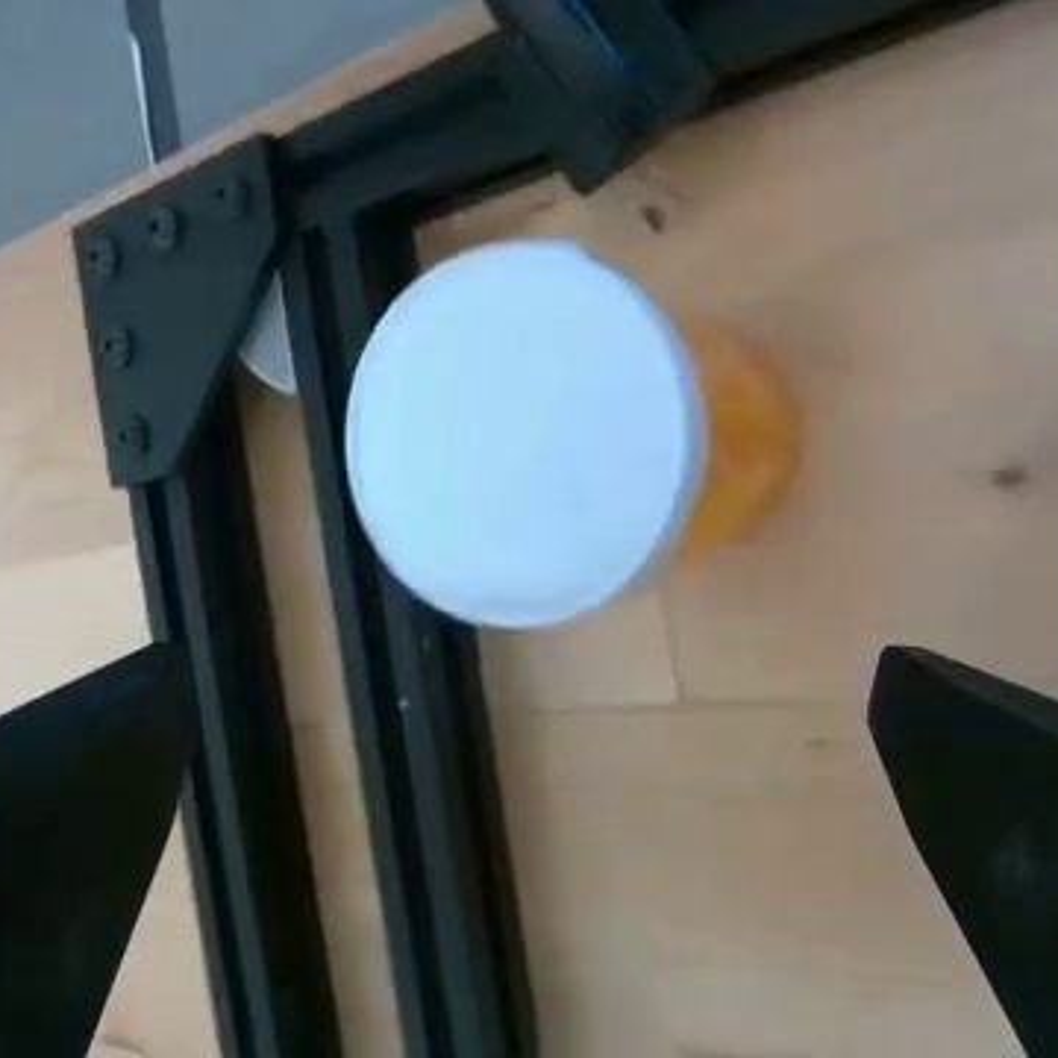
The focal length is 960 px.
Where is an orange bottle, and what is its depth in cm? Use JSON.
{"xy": [542, 442], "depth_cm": 11.1}
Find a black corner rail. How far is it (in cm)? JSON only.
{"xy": [357, 671], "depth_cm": 18.8}
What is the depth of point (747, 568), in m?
0.165
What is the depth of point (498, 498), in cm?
11.5
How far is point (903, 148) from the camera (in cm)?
14.6
